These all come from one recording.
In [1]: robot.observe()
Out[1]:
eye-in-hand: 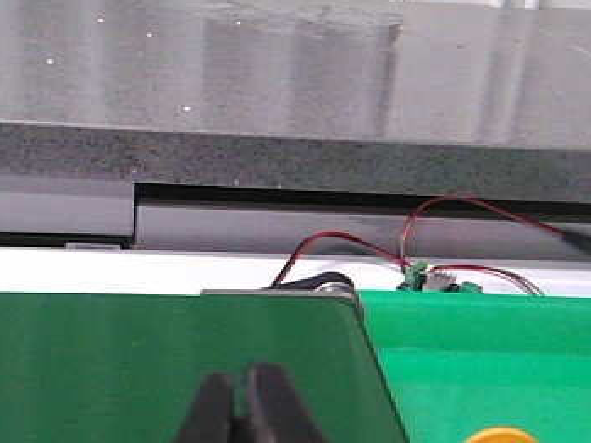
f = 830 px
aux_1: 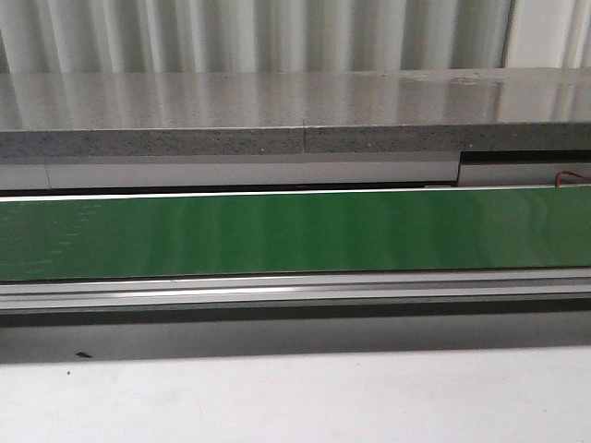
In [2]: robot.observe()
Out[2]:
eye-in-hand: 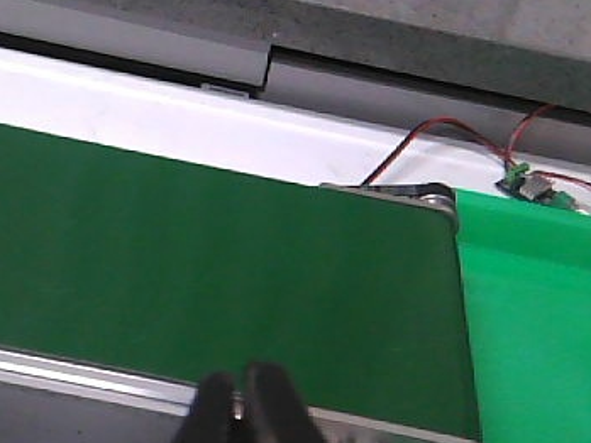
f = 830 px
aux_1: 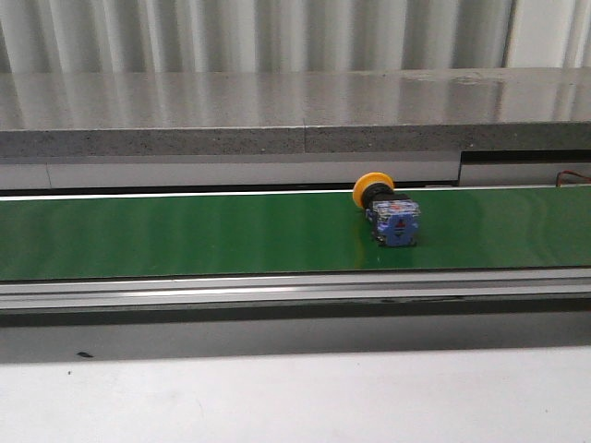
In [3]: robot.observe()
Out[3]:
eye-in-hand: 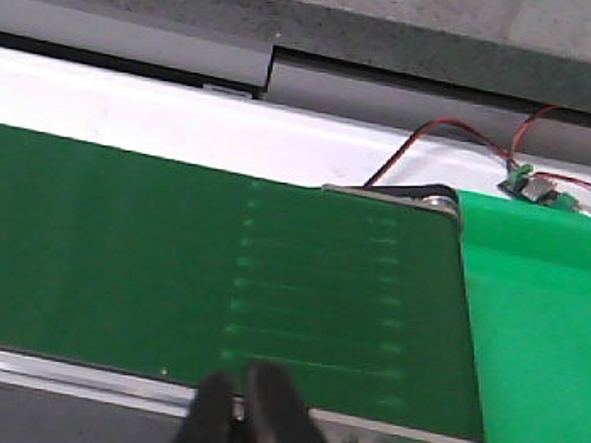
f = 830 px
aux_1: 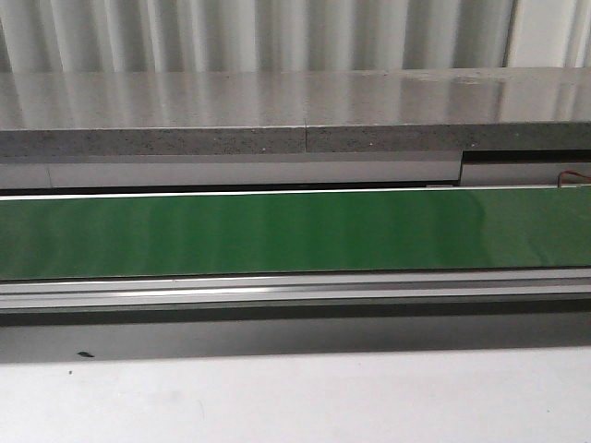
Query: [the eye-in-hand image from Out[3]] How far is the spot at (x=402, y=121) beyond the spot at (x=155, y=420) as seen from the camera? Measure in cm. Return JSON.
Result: {"estimate_cm": 29.1}
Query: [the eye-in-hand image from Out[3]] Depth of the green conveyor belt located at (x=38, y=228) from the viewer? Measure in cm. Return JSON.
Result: {"estimate_cm": 38.9}
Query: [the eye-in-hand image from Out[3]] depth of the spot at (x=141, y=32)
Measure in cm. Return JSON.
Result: {"estimate_cm": 60.6}
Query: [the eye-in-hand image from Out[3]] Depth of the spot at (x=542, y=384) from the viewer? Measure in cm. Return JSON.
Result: {"estimate_cm": 47.6}
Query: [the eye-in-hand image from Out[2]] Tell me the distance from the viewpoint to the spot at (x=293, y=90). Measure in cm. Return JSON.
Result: {"estimate_cm": 63.5}
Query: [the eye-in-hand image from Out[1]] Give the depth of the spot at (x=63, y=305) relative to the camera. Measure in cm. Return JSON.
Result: {"estimate_cm": 37.6}
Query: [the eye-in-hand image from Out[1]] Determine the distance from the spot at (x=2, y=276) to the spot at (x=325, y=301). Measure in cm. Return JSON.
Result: {"estimate_cm": 24.1}
